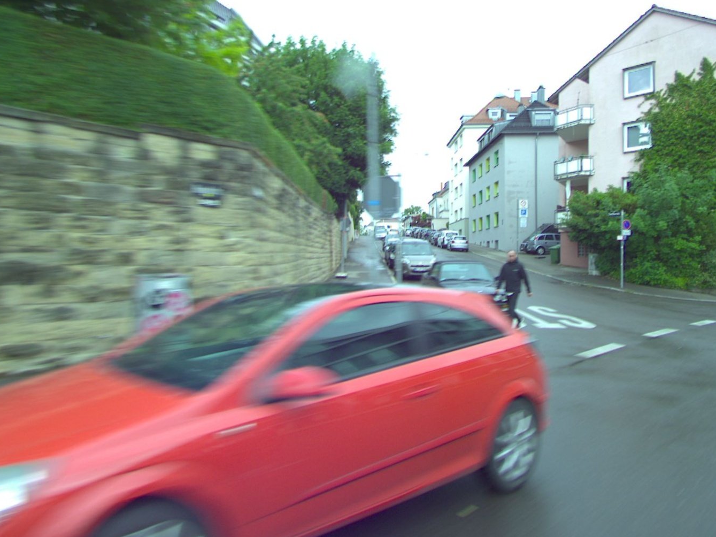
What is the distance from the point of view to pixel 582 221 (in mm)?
26779

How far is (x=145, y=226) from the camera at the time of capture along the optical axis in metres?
6.79

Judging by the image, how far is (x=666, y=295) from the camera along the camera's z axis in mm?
21787

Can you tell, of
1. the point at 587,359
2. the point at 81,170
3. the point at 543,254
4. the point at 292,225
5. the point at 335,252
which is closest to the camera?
the point at 81,170

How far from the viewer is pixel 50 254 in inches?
238

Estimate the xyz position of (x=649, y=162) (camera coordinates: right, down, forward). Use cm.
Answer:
(1497, -525, 2812)

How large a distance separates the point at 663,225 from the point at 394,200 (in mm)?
18500

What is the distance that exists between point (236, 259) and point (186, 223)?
878mm

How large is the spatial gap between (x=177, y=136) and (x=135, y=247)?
1615 mm

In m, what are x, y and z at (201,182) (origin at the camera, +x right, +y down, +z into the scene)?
(-2.18, -1.15, 7.26)

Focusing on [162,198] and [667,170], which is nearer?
[162,198]

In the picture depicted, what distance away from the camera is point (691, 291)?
23.6 metres

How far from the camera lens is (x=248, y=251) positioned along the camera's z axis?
7.84m

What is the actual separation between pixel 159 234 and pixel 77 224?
101cm

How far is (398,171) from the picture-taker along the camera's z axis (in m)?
11.1

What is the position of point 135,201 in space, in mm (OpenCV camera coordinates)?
(-2902, -837, 6742)

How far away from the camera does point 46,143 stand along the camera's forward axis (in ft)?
20.0

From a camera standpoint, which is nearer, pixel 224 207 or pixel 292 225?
pixel 224 207

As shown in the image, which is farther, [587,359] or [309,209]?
[309,209]

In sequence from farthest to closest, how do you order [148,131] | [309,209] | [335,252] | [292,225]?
[335,252], [309,209], [292,225], [148,131]

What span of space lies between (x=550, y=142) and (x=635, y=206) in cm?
2281

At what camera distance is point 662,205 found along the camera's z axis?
24.8 m

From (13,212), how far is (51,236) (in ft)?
1.51
